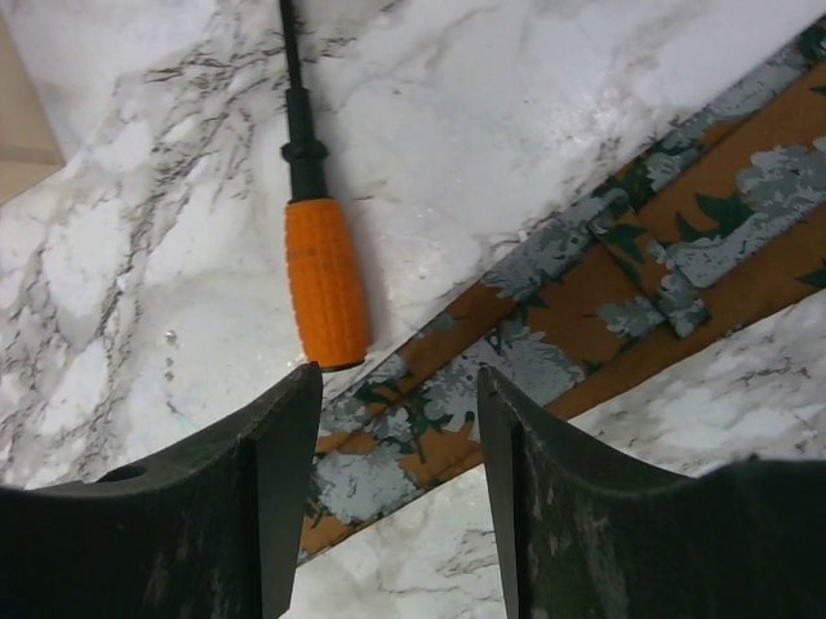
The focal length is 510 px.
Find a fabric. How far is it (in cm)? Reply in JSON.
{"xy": [698, 241], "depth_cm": 16.2}
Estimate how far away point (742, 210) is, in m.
0.157
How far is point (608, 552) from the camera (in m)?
0.053
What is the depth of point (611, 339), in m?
0.177
